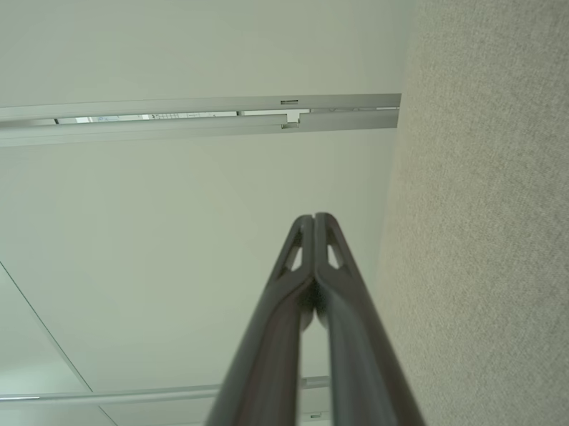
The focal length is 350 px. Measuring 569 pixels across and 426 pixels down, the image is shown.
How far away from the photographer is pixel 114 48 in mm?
650

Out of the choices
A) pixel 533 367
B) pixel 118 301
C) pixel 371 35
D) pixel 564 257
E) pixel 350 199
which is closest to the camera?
pixel 564 257

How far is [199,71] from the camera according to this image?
0.674 m

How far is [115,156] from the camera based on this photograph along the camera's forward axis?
77.5 cm

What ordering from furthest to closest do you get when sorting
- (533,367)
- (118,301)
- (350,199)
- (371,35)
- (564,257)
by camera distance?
(118,301), (350,199), (371,35), (533,367), (564,257)

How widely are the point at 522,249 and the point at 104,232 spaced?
0.917m

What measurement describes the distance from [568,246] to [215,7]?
2.099ft

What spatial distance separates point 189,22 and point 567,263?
66.4 cm

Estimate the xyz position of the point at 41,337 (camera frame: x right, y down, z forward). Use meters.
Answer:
(-0.752, 0.385, 1.132)

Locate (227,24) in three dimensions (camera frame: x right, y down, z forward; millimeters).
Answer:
(-101, -338, 622)

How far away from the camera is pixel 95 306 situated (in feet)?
3.465

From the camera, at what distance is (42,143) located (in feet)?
2.468

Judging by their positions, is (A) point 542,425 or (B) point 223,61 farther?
(B) point 223,61

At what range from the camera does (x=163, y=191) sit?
823 millimetres

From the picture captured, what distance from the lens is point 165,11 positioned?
24.05 inches

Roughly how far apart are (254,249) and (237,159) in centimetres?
26.4

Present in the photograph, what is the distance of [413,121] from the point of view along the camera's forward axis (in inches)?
13.07

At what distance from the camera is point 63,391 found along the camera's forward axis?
1.319 meters

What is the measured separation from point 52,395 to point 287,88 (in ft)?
4.610

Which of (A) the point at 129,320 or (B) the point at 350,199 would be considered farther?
(A) the point at 129,320

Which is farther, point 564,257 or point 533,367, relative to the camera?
point 533,367

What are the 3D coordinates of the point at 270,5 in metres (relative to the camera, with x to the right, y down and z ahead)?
(-0.023, -0.364, 0.602)

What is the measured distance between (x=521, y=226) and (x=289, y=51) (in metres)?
0.573
